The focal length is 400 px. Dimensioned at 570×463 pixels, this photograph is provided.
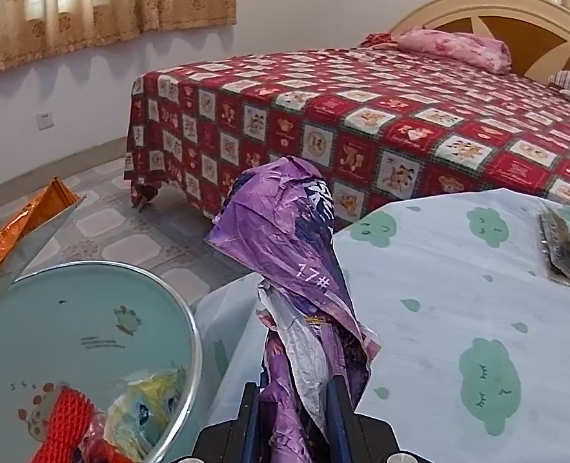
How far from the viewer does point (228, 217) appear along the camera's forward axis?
154 millimetres

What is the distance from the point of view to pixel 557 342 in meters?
0.231

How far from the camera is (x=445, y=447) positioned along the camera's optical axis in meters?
0.168

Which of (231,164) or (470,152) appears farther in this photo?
(231,164)

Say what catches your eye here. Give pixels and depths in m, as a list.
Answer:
- dark flat packet (560, 250): 0.305 m
- round table (552, 385): 0.199 m
- yellow wrapper (146, 410): 0.277 m
- crumpled purple wrapper (294, 254): 0.135 m

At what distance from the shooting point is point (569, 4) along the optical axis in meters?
1.626

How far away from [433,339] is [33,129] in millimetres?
2131

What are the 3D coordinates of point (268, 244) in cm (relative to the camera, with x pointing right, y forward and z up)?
(-0.6, 14.0, -0.4)

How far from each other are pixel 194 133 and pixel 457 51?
1559 millimetres

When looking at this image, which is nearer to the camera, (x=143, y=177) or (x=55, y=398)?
(x=55, y=398)

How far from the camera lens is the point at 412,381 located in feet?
0.664

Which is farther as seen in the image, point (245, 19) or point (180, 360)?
point (245, 19)

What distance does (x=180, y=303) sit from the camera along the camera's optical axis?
0.267 m

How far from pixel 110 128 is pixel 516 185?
2.099m

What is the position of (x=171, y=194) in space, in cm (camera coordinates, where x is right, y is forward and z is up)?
(-50.1, 172.2, 17.2)

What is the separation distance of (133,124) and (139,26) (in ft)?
2.936

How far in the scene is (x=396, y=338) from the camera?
22.8cm

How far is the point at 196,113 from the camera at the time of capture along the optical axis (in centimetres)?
107.7
